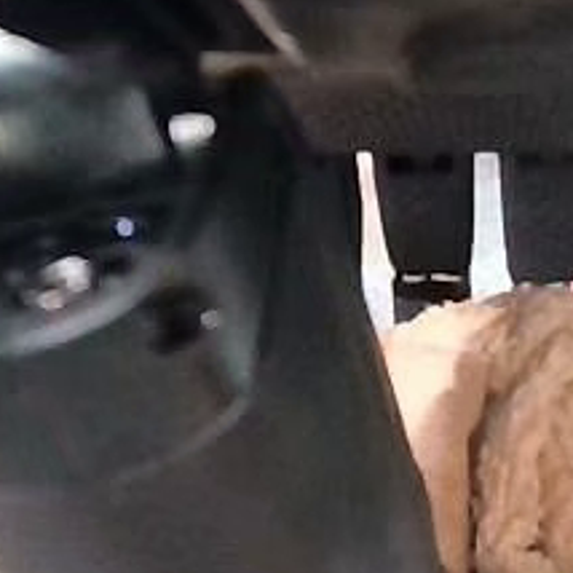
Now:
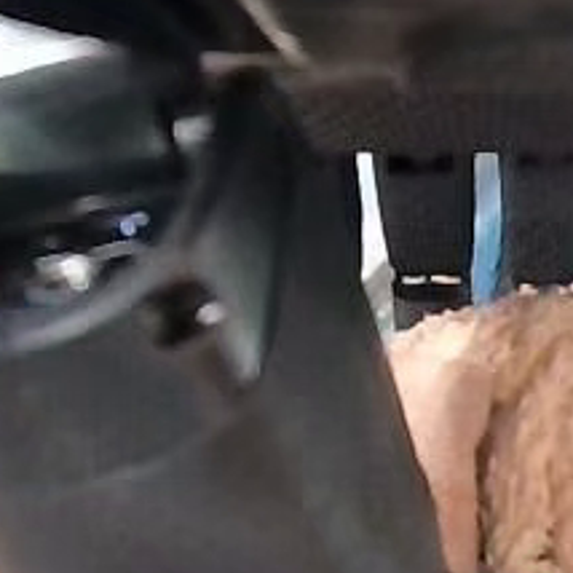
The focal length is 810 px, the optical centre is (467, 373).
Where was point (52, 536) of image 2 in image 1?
on the gripper
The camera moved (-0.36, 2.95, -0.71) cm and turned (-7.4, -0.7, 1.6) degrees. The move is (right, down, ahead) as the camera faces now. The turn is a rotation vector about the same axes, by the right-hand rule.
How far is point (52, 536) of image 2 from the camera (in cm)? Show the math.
Match in image 1: it moves with the camera, so can't triangulate
Depth by eye ≈ 6.5 cm
